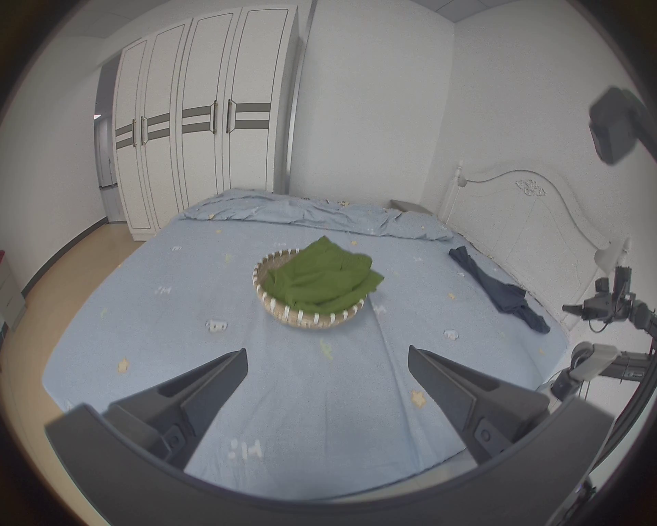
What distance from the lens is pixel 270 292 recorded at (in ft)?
1.21

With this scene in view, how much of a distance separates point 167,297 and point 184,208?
1279mm

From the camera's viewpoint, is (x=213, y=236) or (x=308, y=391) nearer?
(x=308, y=391)

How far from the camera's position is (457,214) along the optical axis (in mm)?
1300

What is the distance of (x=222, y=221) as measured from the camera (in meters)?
0.80

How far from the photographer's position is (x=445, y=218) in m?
1.44

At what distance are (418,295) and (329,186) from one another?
1542 millimetres

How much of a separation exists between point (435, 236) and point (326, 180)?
1210 millimetres

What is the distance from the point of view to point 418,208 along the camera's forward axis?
1.73 m

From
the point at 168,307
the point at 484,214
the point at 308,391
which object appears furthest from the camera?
the point at 484,214

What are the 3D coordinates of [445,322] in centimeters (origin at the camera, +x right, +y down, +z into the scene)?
(34.9, 17.5, 45.3)

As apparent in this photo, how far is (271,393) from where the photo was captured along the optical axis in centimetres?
25.6

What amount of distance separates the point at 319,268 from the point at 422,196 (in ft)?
6.61

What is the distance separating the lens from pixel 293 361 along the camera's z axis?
1.036ft

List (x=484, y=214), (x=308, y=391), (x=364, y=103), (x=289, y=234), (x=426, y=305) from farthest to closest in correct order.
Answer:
(x=364, y=103)
(x=484, y=214)
(x=289, y=234)
(x=426, y=305)
(x=308, y=391)

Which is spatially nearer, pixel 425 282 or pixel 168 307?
pixel 168 307

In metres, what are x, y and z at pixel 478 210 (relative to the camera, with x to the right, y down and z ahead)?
(1.157, -0.409, 1.083)

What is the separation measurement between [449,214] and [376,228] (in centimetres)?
100.3

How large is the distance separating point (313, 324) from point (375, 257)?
46.5cm

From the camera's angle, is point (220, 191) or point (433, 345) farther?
point (220, 191)

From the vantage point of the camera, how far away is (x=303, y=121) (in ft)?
4.50

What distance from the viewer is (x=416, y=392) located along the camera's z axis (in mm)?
281

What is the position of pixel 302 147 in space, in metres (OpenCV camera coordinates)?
(-0.249, -1.117, 1.513)
